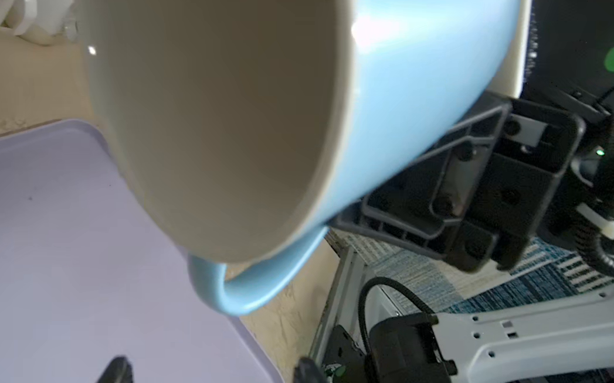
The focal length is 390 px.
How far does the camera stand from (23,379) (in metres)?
0.259

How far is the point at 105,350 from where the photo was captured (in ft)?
1.045

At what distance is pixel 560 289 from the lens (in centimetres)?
75.1

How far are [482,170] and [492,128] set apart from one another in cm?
1.6

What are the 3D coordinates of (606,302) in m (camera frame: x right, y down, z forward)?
(0.267, 0.092, 0.451)

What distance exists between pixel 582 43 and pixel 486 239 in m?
0.108

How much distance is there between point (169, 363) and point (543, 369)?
35.5cm

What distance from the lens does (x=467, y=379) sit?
1.460 ft

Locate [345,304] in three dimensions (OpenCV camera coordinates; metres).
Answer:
(0.050, 0.164, 0.672)

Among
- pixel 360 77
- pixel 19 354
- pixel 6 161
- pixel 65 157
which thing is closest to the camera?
pixel 360 77

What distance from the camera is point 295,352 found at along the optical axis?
519 millimetres

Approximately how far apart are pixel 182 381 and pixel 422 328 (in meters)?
0.256

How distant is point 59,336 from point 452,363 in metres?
0.368

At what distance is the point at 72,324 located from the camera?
305 millimetres

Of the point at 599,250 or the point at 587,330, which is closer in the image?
the point at 599,250

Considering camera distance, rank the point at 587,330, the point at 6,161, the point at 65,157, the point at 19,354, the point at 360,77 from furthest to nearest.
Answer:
the point at 587,330
the point at 65,157
the point at 6,161
the point at 19,354
the point at 360,77

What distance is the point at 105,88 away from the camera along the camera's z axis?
0.086 meters

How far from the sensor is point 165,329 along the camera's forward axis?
37.7cm

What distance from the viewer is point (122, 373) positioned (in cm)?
7.9

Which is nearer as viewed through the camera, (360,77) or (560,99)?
(360,77)

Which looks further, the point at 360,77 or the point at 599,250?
the point at 599,250

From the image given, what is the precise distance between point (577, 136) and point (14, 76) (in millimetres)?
481

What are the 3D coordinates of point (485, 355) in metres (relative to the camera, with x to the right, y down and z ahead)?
(0.164, 0.146, 0.449)
